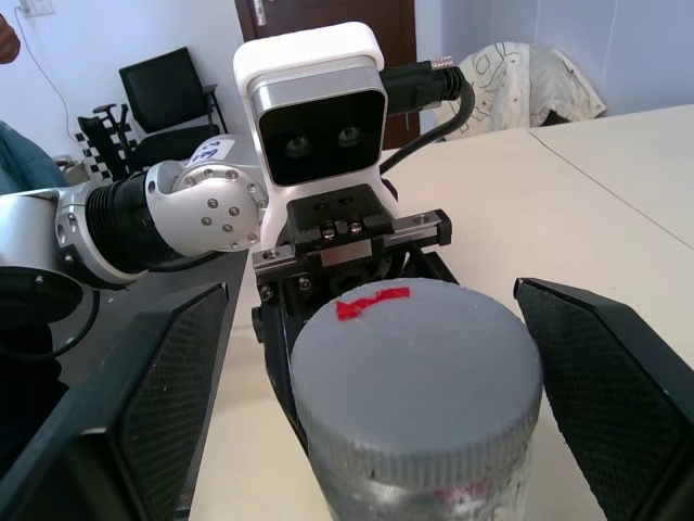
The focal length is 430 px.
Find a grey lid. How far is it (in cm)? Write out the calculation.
Pixel: (418, 393)
Opposite edges: (292, 383), (540, 383)
Size in the image = 540 - 292 = 248 px
Physical size ≈ 4.4 cm
Distance = focal length · physical size / size in the image = 430 · 4.4 / 248 = 7.6 cm
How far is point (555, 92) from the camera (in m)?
1.037
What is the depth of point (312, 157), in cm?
15.2
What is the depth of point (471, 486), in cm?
6.8
